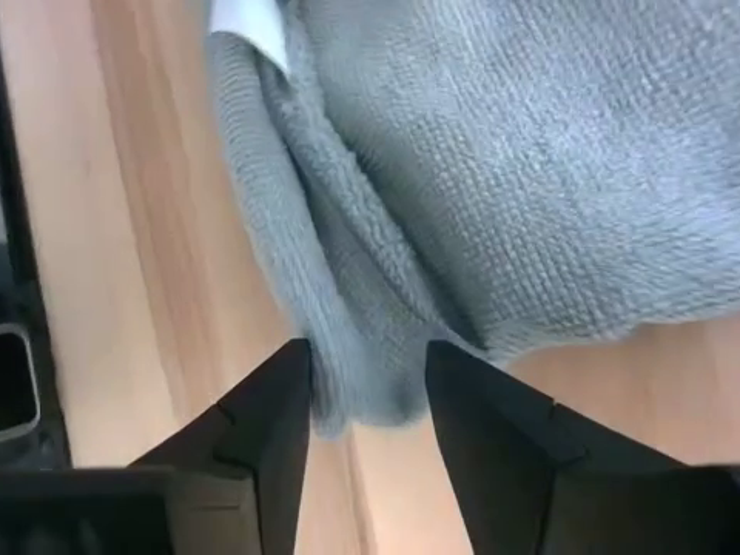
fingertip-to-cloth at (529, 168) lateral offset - 3.2 centimeters to the right
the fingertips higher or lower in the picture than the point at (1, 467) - Higher
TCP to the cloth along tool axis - 1.5 centimeters
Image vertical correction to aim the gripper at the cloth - Up
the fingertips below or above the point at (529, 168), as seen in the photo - Below
